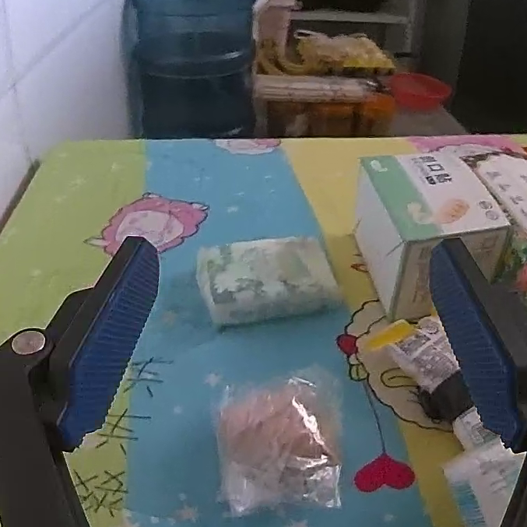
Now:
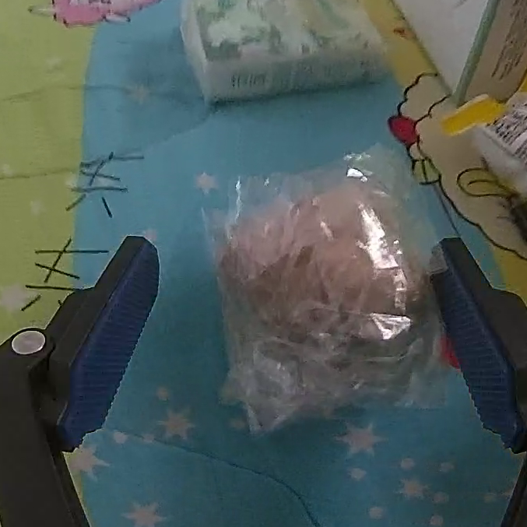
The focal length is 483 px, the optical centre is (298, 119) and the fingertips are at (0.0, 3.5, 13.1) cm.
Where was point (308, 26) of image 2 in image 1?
[282, 277]
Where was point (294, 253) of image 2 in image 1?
[254, 424]
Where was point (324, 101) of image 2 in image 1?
[294, 326]
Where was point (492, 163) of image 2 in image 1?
[401, 366]
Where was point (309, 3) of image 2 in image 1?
[284, 257]
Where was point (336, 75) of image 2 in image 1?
[302, 308]
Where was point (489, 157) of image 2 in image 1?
[399, 363]
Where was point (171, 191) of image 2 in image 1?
[191, 383]
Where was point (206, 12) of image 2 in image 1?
[214, 265]
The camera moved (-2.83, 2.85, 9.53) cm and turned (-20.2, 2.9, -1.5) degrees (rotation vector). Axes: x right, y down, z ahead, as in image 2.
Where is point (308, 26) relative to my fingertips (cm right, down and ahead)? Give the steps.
Same point in image 1: (282, 277)
Lens distortion: too large to triangulate
Depth by eye ≈ 18.6 cm
Right of the camera = (x − centre x) × depth ÷ focal length = (308 − 298) × 18.6 ÷ 483 = 0.4 cm
Down from the camera = (y − centre y) × depth ÷ focal length = (26 − 119) × 18.6 ÷ 483 = -3.6 cm
Offset = (right, down, depth) − fingertips = (0.4, -3.6, 18.6) − (0.0, 3.5, 13.1) = (0.4, -7.1, 5.5) cm
Between the fingers? no
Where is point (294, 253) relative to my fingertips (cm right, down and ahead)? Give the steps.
Same point in image 1: (254, 424)
Lens distortion: too large to triangulate
Depth by eye ≈ 10.6 cm
Right of the camera = (x − centre x) × depth ÷ focal length = (294 − 298) × 10.6 ÷ 483 = -0.1 cm
Down from the camera = (y − centre y) × depth ÷ focal length = (253 − 119) × 10.6 ÷ 483 = 2.9 cm
Offset = (right, down, depth) − fingertips = (-0.1, 2.9, 10.6) − (0.0, 3.5, 13.1) = (-0.1, -0.6, -2.5) cm
Between the fingers? maybe
